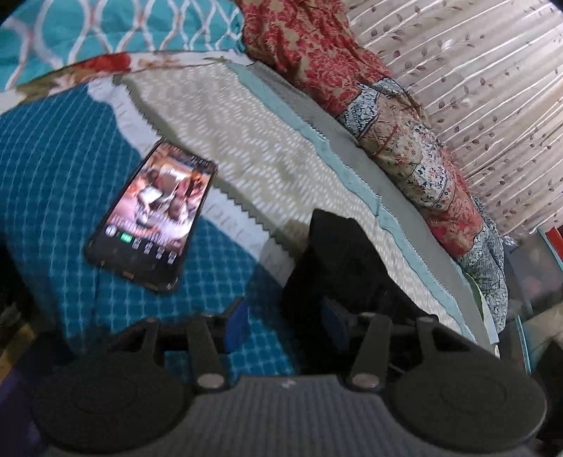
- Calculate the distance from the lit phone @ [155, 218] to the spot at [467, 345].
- approximately 22.5 cm
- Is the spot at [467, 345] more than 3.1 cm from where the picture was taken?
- yes
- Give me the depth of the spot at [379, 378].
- approximately 5.9 cm
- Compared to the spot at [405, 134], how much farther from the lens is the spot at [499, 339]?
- approximately 17.2 cm
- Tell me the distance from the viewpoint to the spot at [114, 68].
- approximately 24.4 cm
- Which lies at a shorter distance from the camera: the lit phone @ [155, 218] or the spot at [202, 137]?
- the lit phone @ [155, 218]
